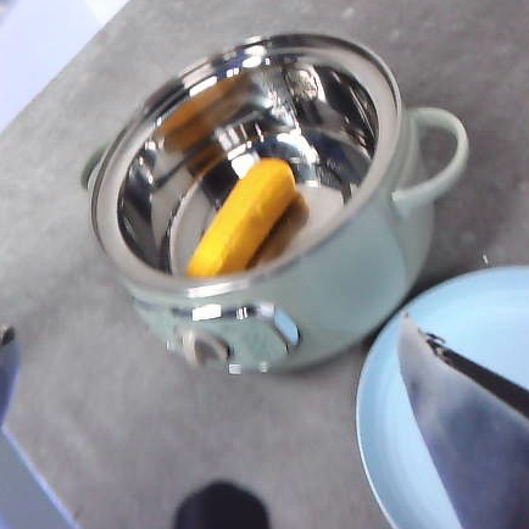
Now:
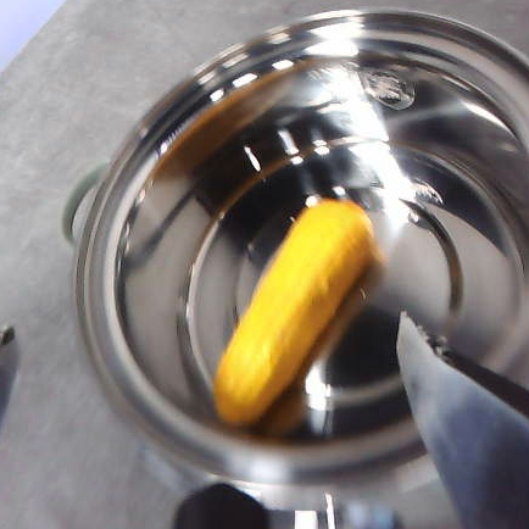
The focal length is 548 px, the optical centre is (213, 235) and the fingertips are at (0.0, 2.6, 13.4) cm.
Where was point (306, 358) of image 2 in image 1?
[249, 263]
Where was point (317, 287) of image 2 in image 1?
[253, 210]
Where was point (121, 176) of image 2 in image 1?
[127, 139]
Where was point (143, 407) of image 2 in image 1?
[138, 268]
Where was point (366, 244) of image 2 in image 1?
[289, 186]
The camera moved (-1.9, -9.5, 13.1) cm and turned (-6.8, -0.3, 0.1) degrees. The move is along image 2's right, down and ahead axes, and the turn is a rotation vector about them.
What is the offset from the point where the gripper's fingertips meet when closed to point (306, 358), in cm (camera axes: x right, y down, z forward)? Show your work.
Same point in image 1: (249, 263)
Lens distortion: small
Corrected for the turn = (249, 263) rotated by (6.8, 0.3, -0.1) degrees = (252, 198)
Parallax in y = 198 - 358 = -160 px
Pixels from centre = 198 - 235 = -37 px
Depth = (focal length * move down - pixels from centre * move ahead) / parallax = (548 * (-9.5) - (-37) * 13.1) / (-160) = (-5206 - (-484.7)) / (-160) = -4721.3 / (-160) = 29.5 cm
Right of the camera = (x - centre x) * depth / focal length = (306 - 213) * 29.5 / 548 = 5.0 cm
Down from the camera = (y - centre y) * depth / focal length = (358 - 235) * 29.5 / 548 = 6.6 cm
From the fingertips = (right, down, depth) - fingertips = (5.0, 6.6, 29.5) - (0.0, 2.6, 13.4) = (5.0, 4.0, 16.1) cm
Between the fingers? no
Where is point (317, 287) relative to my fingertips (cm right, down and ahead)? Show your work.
Same point in image 1: (253, 210)
Lens distortion: small
Corrected for the turn = (253, 210) rotated by (6.8, 0.3, -0.1) degrees = (256, 144)
Parallax in y = 144 - 287 = -143 px
Pixels from centre = 144 - 235 = -91 px
Depth = (focal length * move down - pixels from centre * move ahead) / parallax = (548 * (-9.5) - (-91) * 13.1) / (-143) = (-5206 - (-1192.1)) / (-143) = -4013.9 / (-143) = 28.1 cm
Right of the camera = (x - centre x) * depth / focal length = (317 - 213) * 28.1 / 548 = 5.3 cm
Down from the camera = (y - centre y) * depth / focal length = (287 - 235) * 28.1 / 548 = 2.7 cm
From the fingertips = (right, down, depth) - fingertips = (5.3, 2.7, 28.1) - (0.0, 2.6, 13.4) = (5.3, 0.1, 14.7) cm
Between the fingers? no
